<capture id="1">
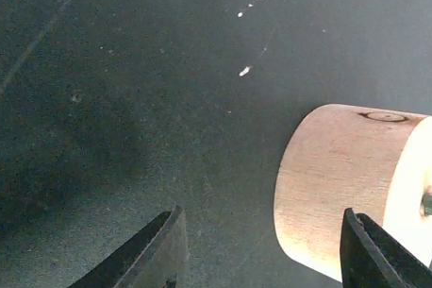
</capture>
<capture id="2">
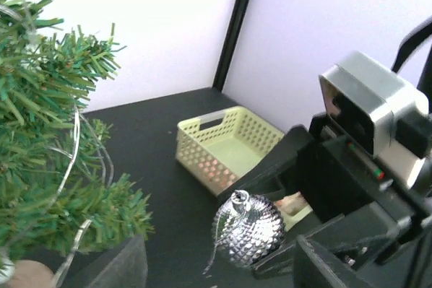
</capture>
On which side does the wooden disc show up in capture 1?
right
